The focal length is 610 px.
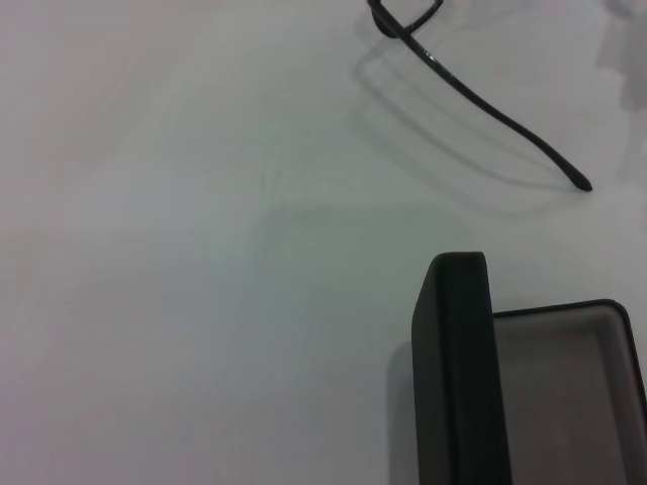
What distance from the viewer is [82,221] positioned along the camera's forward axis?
0.35m

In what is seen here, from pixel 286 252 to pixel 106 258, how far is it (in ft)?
0.34

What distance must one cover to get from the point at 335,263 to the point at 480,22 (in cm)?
16.3

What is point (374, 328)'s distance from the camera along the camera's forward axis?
11.04 inches

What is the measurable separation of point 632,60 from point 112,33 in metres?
0.32

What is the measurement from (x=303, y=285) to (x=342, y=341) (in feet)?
0.12

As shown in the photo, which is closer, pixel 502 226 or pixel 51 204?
pixel 502 226

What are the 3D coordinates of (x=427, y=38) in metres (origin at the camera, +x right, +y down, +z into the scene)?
(0.062, -0.118, 0.351)

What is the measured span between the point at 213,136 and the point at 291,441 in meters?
0.18

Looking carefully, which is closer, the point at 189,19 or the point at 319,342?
the point at 319,342

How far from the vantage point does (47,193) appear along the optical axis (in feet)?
1.21

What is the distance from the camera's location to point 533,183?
0.29 metres

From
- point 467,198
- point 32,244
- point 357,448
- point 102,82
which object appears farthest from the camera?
point 102,82

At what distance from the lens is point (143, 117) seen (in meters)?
0.38

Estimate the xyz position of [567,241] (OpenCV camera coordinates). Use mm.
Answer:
(112, -2, 277)

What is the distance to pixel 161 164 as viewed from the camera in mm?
357

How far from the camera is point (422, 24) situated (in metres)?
0.36

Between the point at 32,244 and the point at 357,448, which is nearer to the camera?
the point at 357,448

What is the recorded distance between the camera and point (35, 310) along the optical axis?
331mm

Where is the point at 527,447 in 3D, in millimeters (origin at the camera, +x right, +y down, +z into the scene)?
(82, 78, 242)

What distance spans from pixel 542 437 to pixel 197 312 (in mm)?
166

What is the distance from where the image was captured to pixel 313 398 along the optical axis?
0.895 ft

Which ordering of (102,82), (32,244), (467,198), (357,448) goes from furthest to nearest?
(102,82) → (32,244) → (467,198) → (357,448)
